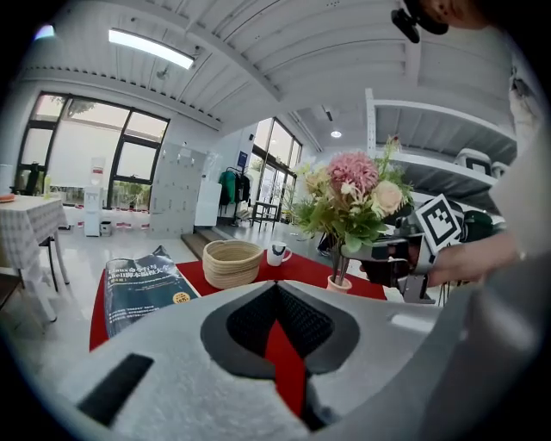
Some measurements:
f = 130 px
Comparing point column 166, row 215 and the small pale vase near column 337, row 283, the smaller distance from the camera belongs to the small pale vase near column 337, row 283.
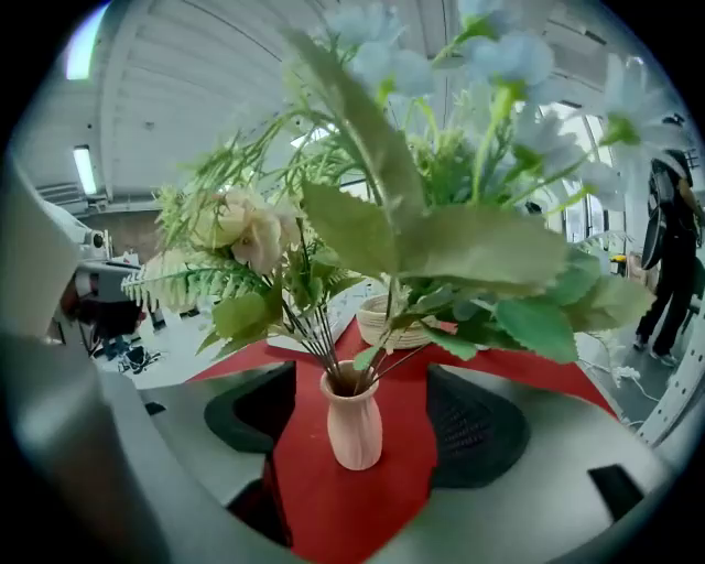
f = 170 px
Comparing point column 404, row 402 and point column 419, row 354, the smaller distance from the camera belongs to point column 404, row 402.
